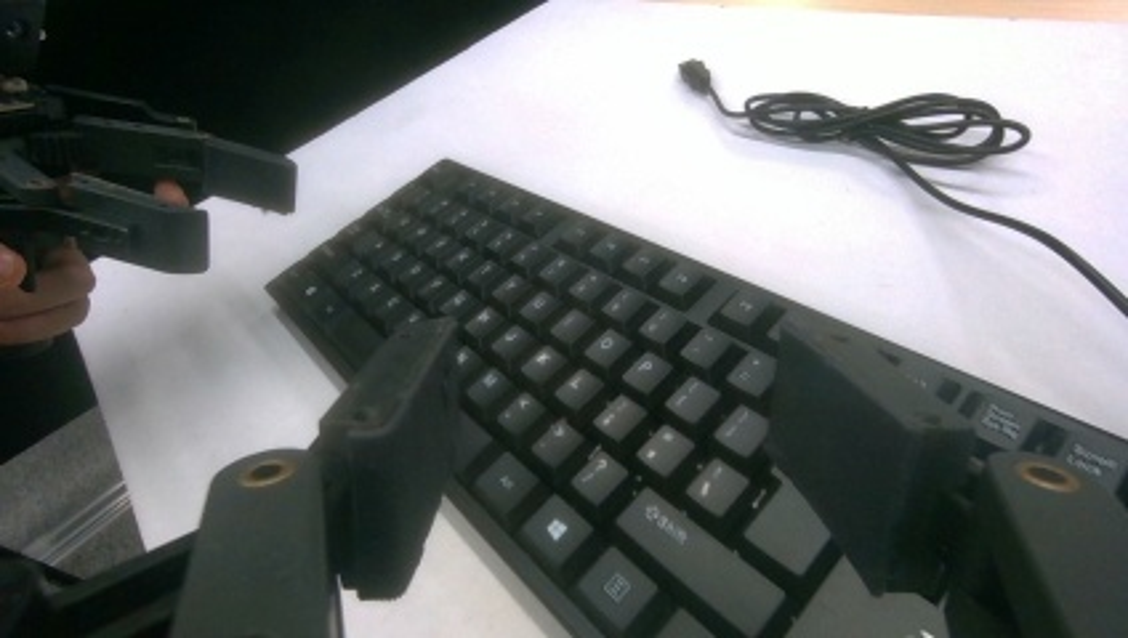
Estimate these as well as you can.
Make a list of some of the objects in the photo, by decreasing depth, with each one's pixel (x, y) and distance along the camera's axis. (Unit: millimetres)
coiled black cable: [935, 128]; 260 mm
black keyboard: [618, 384]; 198 mm

